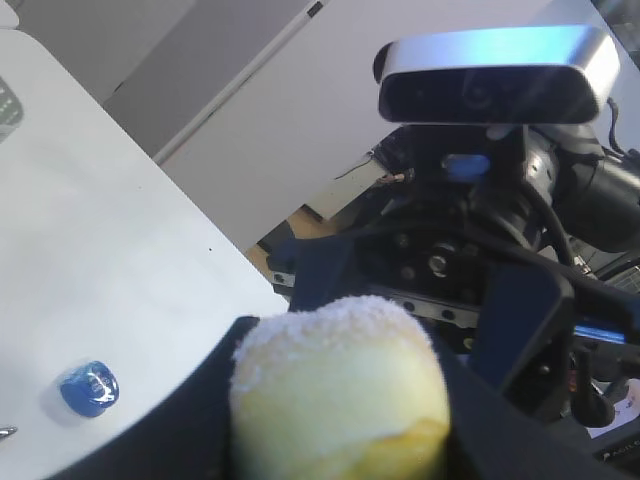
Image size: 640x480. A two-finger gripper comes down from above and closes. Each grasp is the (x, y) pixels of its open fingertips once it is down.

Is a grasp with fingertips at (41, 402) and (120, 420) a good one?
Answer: No

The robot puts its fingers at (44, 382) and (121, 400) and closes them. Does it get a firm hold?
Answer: Yes

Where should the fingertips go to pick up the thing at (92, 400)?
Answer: [[61, 364], [112, 422]]

